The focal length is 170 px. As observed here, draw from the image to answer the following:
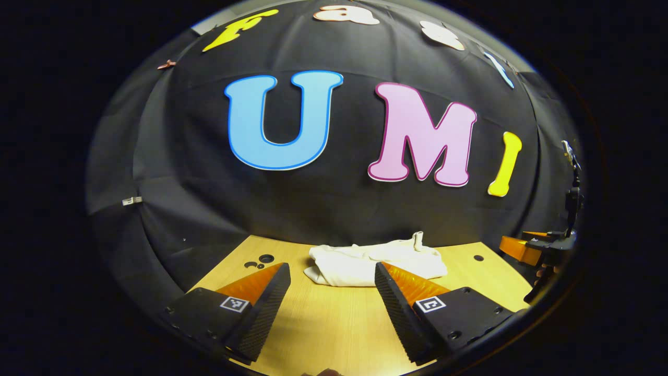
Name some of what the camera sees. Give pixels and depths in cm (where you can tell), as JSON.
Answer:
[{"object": "wooden table", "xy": [334, 324]}, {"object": "white garment", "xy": [365, 262], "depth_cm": 44.1}]

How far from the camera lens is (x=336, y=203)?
1.663ft

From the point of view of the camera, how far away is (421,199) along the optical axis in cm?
48.4

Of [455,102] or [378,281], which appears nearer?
[378,281]

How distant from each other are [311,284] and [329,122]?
501mm

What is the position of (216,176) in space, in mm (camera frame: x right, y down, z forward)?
(-398, -60, 460)

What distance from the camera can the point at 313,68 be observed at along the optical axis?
355mm

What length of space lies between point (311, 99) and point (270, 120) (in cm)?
13.2

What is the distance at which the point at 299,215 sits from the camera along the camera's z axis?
1.775ft

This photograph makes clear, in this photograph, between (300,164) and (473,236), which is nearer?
(300,164)

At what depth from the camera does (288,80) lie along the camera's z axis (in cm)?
36.8

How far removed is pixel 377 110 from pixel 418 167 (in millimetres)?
219

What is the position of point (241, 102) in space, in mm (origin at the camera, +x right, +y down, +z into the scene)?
(-279, -308, 379)

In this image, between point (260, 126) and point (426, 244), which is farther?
point (426, 244)

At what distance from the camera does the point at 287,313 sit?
0.910 feet

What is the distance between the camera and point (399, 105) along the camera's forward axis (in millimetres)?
384

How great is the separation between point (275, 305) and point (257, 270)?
1.384 feet

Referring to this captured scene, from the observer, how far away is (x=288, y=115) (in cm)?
40.4
